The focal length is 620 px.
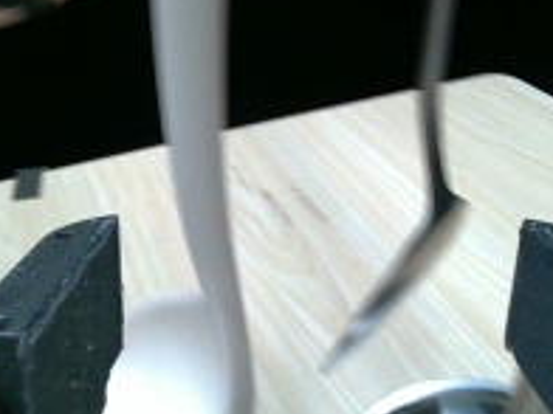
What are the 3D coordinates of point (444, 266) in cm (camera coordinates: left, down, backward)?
(-11.3, 4.0, -41.9)

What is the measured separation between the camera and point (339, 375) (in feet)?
1.126

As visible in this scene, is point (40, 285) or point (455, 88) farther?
point (455, 88)

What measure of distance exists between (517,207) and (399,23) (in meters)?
0.893

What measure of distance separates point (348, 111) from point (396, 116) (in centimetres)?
4.6

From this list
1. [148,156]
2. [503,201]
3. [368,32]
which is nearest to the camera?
[503,201]

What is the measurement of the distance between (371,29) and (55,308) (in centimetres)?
126.1

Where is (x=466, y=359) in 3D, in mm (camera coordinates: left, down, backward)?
(-108, 87, -352)

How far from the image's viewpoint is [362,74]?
130.8 centimetres

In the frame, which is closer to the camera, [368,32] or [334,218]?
[334,218]

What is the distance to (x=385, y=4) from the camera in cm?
123.9

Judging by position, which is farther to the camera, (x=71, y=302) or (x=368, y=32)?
(x=368, y=32)

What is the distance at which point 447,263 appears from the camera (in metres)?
0.420

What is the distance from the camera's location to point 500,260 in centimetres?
42.3

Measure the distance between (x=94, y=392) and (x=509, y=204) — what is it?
1.459 feet

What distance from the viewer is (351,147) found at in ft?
1.795

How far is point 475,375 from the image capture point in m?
0.342

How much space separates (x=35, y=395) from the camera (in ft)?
0.218

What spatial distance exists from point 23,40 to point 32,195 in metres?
0.586

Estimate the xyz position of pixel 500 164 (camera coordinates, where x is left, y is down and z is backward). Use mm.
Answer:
(-189, -36, -525)

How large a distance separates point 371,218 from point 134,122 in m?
0.761

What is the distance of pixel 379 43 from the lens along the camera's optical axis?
128.3cm

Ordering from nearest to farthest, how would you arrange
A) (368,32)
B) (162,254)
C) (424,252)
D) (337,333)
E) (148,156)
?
(424,252) → (337,333) → (162,254) → (148,156) → (368,32)
